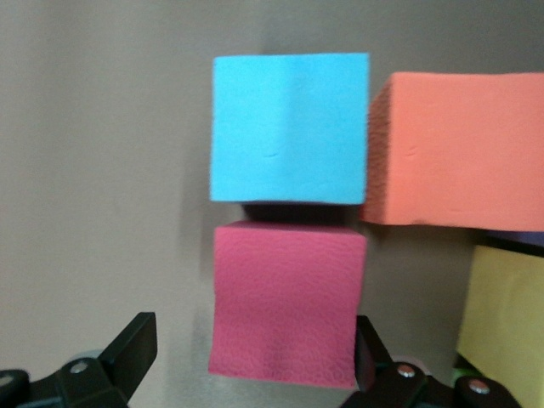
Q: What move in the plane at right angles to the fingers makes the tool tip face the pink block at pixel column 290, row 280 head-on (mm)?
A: right by 16 millimeters; up by 38 millimeters
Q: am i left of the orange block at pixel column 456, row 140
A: yes
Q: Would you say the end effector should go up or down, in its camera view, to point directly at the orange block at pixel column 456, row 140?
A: up
